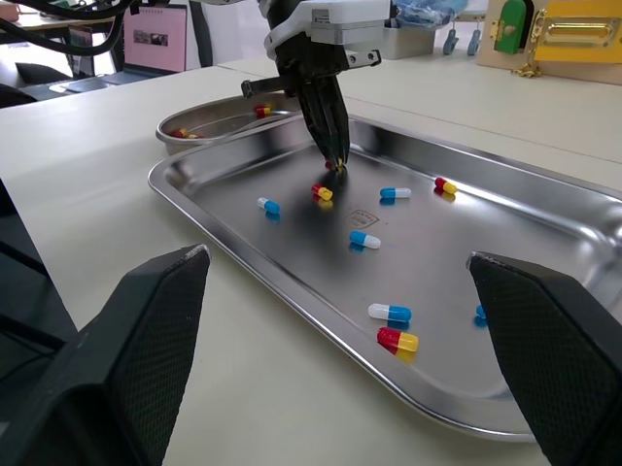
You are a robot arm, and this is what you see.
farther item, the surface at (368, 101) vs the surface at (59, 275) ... the surface at (368, 101)
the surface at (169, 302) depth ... 7.4cm
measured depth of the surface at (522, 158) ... 33.6cm
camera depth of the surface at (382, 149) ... 35.3cm
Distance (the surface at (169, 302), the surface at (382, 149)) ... 30.9cm
